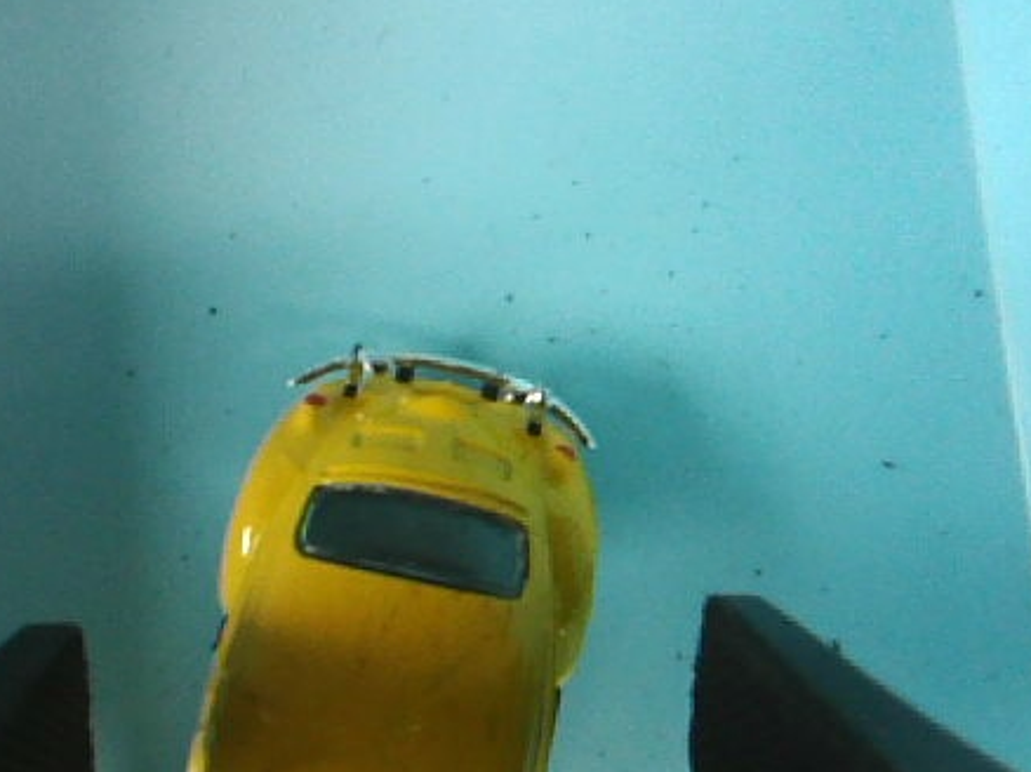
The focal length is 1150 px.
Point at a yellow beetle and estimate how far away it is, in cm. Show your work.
Position in the image: (413, 533)
Endpoints: (214, 665), (549, 740)
Size in the image = sqrt((549 - 214)^2 + (740 - 665)^2) = 343 px
Real size ≈ 3.8 cm
Depth = focal length * real size / size in the image = 1150 * 3.8 / 343 = 12.7 cm
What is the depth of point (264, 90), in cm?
18.2
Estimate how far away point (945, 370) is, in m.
0.175
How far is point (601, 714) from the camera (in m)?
0.171
